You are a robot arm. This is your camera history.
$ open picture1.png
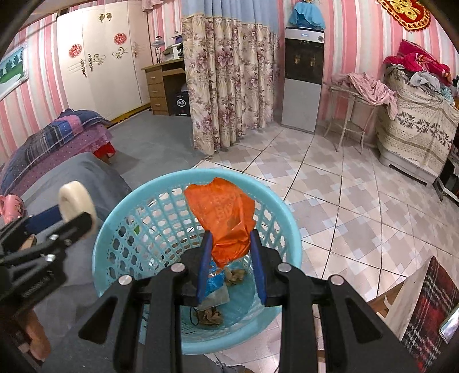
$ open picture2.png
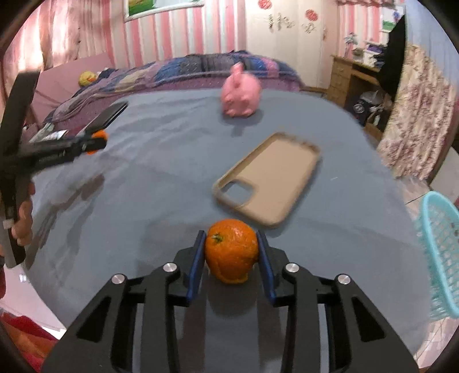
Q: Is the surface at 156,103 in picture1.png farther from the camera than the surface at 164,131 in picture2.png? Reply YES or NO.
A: YES
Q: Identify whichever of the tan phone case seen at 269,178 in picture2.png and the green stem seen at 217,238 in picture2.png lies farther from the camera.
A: tan phone case
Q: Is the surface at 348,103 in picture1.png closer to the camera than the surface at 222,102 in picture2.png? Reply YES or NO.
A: NO
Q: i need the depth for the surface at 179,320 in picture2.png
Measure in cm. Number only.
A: 9.5
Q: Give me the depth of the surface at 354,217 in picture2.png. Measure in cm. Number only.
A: 14.8
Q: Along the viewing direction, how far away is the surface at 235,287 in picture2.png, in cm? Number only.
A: 11.4
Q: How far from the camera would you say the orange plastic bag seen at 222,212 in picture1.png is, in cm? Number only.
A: 14.1
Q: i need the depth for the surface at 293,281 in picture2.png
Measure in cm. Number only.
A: 6.8
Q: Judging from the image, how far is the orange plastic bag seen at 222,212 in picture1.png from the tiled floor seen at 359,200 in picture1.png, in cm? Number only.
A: 105.8
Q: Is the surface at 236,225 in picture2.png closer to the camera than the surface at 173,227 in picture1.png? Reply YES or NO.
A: YES
